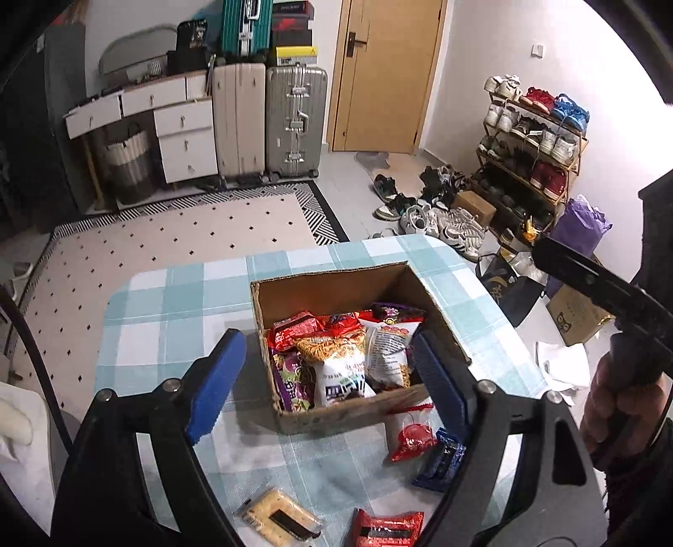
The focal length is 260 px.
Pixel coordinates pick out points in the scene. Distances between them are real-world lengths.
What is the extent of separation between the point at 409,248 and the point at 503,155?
134.6 cm

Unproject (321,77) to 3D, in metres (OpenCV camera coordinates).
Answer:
(-0.047, -1.054, 1.191)

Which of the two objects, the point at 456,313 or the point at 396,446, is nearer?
the point at 396,446

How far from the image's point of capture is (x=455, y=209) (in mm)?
1377

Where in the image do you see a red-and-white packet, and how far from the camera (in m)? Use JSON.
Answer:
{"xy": [410, 429], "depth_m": 0.244}

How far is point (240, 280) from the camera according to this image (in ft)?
1.355

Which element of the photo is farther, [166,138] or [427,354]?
[166,138]

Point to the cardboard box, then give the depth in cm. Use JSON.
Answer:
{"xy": [337, 290], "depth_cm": 32.4}

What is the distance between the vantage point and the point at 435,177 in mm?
1694

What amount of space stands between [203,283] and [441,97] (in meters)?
2.519

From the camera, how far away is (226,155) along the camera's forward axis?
1.376 meters

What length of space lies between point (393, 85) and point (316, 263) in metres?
2.109

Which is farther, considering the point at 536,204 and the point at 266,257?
the point at 536,204

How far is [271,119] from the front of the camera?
4.294ft

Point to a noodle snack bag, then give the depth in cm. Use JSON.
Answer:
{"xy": [337, 362], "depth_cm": 23.6}

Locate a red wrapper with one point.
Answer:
(387, 528)

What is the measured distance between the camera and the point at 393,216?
1.367 meters

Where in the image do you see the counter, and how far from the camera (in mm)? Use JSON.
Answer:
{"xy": [168, 312], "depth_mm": 348}

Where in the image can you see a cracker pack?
(280, 516)

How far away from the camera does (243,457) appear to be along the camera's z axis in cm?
22.2

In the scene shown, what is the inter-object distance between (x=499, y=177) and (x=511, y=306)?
1.004m

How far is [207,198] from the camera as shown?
4.586 ft

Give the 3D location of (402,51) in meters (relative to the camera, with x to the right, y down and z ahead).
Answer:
(0.612, -1.774, 1.566)
